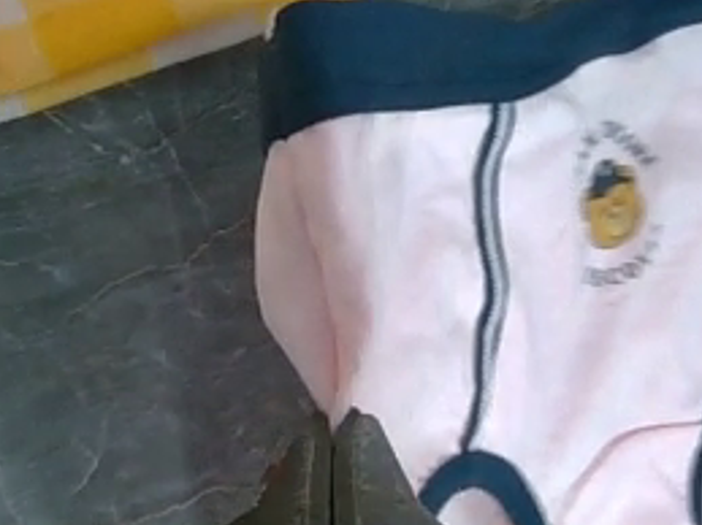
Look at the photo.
the spot at pixel [315, 491]-the spot at pixel [592, 223] closer to camera: the spot at pixel [315, 491]
the spot at pixel [188, 380] distance from lens: 23 cm
the spot at pixel [313, 458] vs the spot at pixel [451, 150] nearer: the spot at pixel [313, 458]
